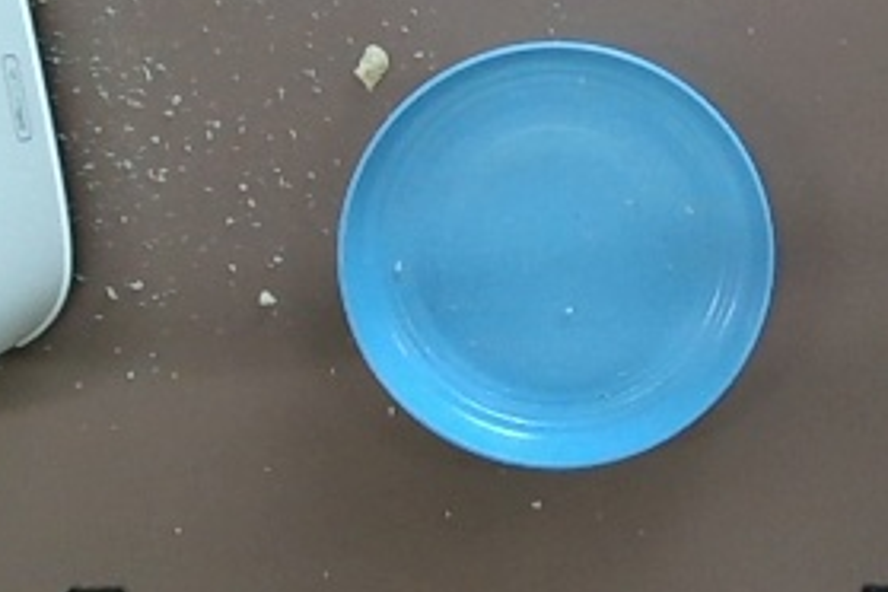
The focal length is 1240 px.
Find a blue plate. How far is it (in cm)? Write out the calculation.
Position in the image: (555, 221)
Opposite edges: (342, 254), (771, 254)
Apparent span = 771 - 342 = 429 px
Real span ≈ 19.7 cm
Depth = focal length × real span / apparent span = 1240 × 19.7 / 429 = 56.9 cm
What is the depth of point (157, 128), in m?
0.57
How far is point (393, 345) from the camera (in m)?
0.57
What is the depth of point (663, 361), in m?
0.58
